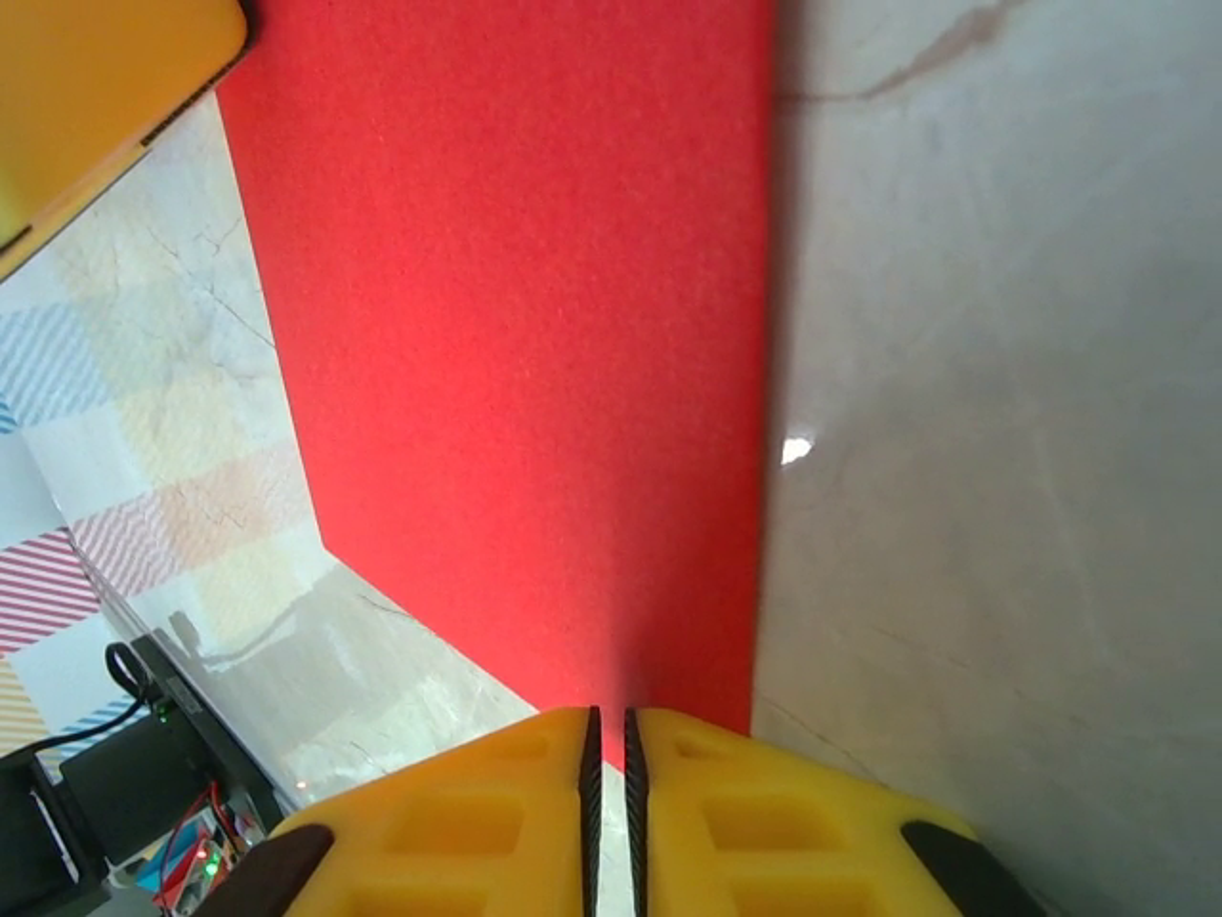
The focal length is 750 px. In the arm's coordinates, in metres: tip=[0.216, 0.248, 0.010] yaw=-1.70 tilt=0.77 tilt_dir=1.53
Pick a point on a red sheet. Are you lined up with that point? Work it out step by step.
Red sheet: pixel (506, 199)
Spot straight below the gripper: (632, 728)
Error right in the picture ~ -0.015 m
Error up in the picture ~ 0.063 m
Picture right, in the arm's axes = (cos(yaw), sin(yaw)) = (cos(-1.70), sin(-1.70)) = (-0.129, -0.992)
Picture up, in the arm's axes = (-sin(yaw), cos(yaw)) = (0.992, -0.129)
Move = error right * picture right + error up * picture up = -0.015 * (-0.129, -0.992) + 0.063 * (0.992, -0.129) = (0.064, 0.007) m
New position = tip + move = (0.216, 0.248) + (0.064, 0.007) = (0.280, 0.255) m
Length of the move = sqrt(0.064**2 + 0.007**2) = 0.064 m
Lined up (within 0.02 m)? 0.064 >= 0.02, so no
